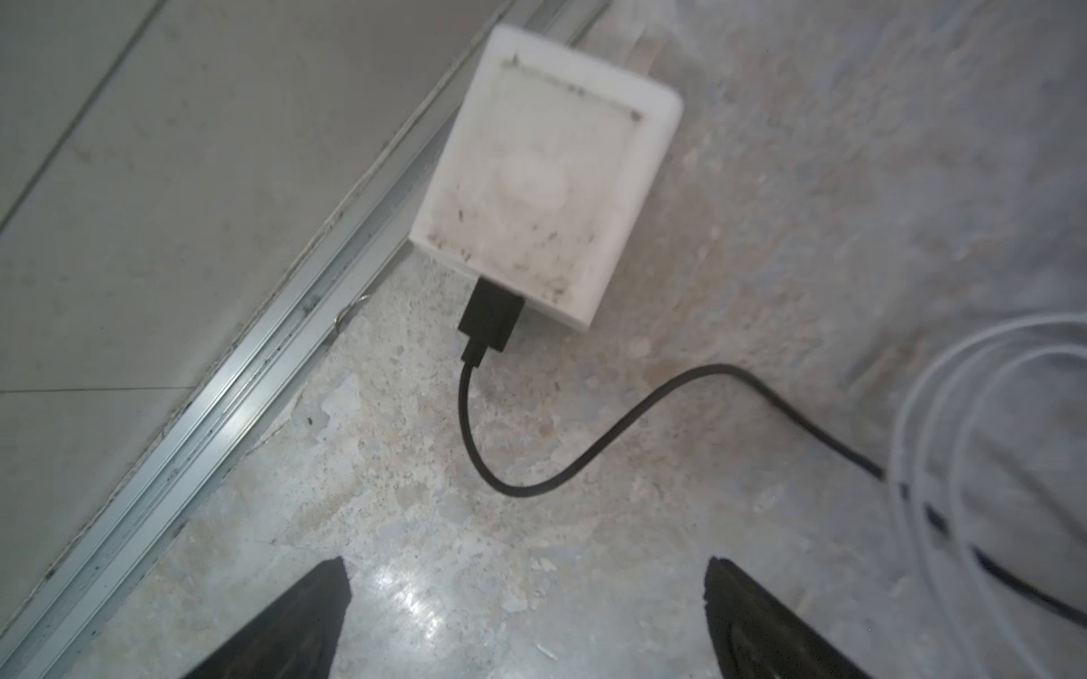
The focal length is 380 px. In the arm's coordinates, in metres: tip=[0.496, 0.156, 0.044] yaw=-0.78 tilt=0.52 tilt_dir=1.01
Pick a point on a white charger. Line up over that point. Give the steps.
White charger: pixel (547, 176)
Where the gripper would land: (534, 527)
Offset right in the picture ≈ 0.006 m
Offset up in the picture ≈ 0.095 m
Picture right, in the arm's axes = (cos(yaw), sin(yaw)) = (cos(-0.78), sin(-0.78)) = (0.711, -0.703)
Picture up, in the arm's axes = (-sin(yaw), cos(yaw)) = (0.703, 0.711)
Move = offset right × picture right + offset up × picture up = 0.006 × (0.711, -0.703) + 0.095 × (0.703, 0.711) = (0.071, 0.063) m
Target = tip + move = (0.496, 0.156) + (0.071, 0.063) = (0.567, 0.219) m
Length of the move = √(0.071² + 0.063²) = 0.095 m
Lined up before the move (within 0.02 m)? 0.095 ≥ 0.02, so no
